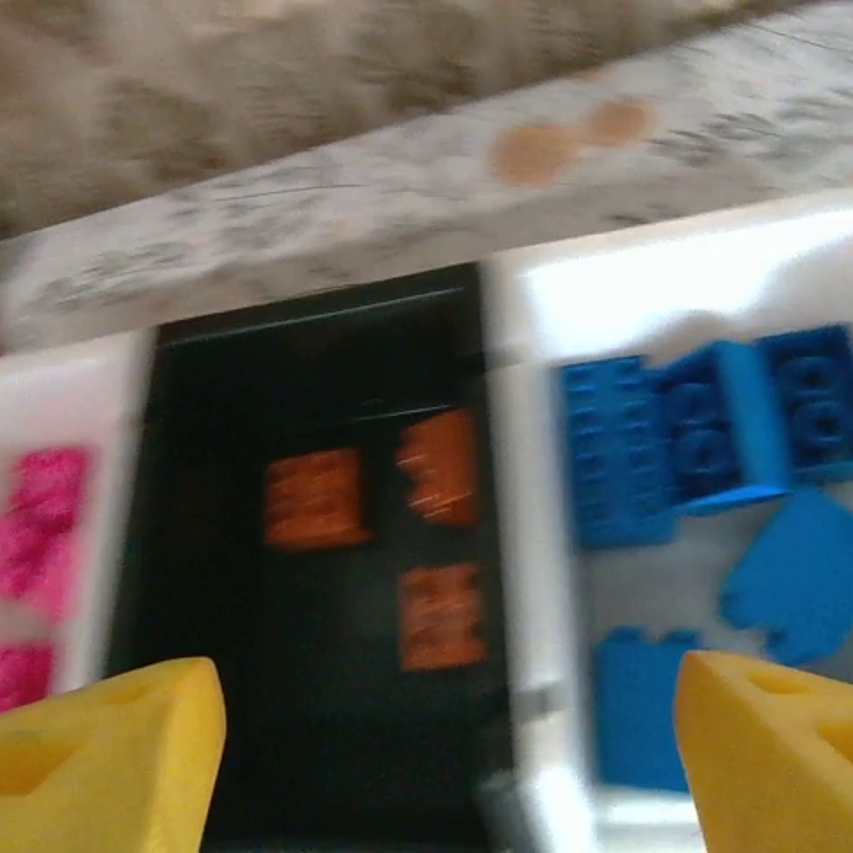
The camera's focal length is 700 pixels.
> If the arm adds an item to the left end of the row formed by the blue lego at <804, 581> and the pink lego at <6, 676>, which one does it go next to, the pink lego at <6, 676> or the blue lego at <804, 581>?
The pink lego
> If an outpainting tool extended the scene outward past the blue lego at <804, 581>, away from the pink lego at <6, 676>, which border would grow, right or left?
Right
